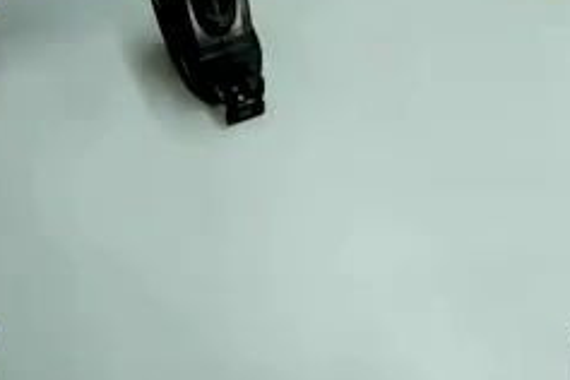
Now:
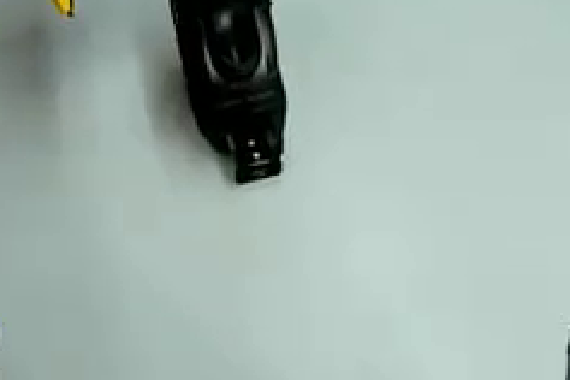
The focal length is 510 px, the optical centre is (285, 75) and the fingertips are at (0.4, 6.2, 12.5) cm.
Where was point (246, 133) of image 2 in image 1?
[230, 81]
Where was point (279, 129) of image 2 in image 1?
[258, 74]
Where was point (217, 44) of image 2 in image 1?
[200, 0]
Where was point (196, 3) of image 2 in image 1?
out of view
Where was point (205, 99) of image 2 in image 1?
[191, 54]
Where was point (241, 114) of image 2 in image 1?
[223, 64]
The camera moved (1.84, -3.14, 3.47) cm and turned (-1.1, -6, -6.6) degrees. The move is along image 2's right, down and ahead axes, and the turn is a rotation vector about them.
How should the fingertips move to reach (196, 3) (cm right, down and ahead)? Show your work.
Same point in image 1: out of view, so can't triangulate
Depth: about 23.9 cm
Right of the camera = (x - centre x) * depth / focal length = (196 - 285) * 23.9 / 510 = -4.2 cm
Down from the camera = (y - centre y) * depth / focal length = (3 - 75) * 23.9 / 510 = -3.4 cm
From the fingertips = (right, down, depth) - fingertips = (-4.2, -3.4, 23.9) - (0.4, 6.2, 12.5) = (-4.6, -9.6, 11.4) cm
Between the fingers? no
